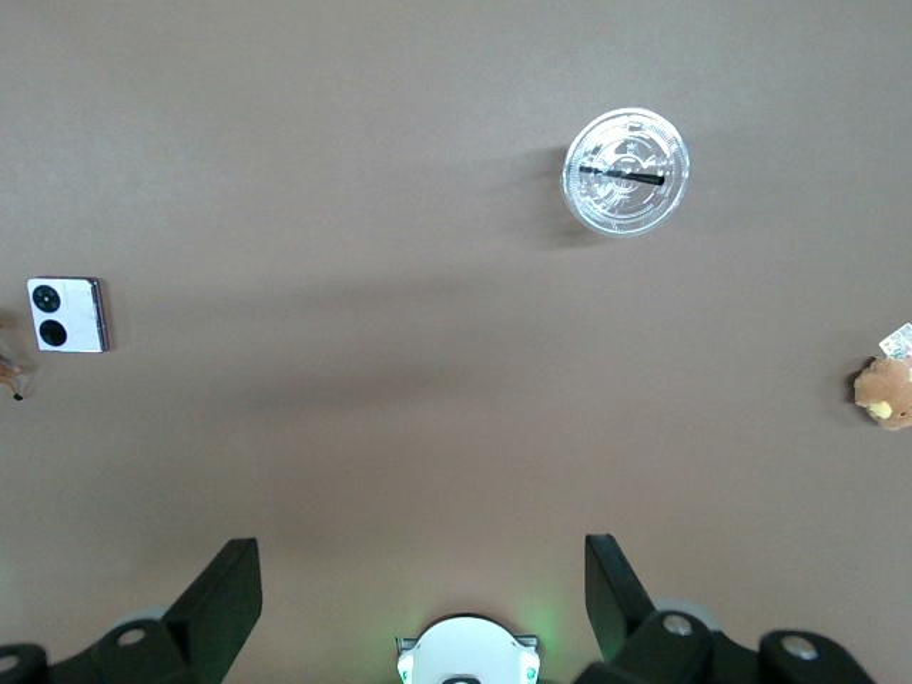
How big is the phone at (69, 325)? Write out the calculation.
Real span ≈ 8.8 cm
Opposite edges: (69, 277), (69, 352)
Apparent span = 352 - 277 = 75 px
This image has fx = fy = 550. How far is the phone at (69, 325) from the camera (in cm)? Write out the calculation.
Distance = focal length · real span / apparent span = 550 · 8.8 / 75 = 64.5 cm
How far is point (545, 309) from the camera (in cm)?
60.5
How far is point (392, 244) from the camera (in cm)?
59.4
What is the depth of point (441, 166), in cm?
57.0
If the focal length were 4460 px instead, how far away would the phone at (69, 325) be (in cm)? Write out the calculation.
Distance = focal length · real span / apparent span = 4460 · 8.8 / 75 = 523.3 cm
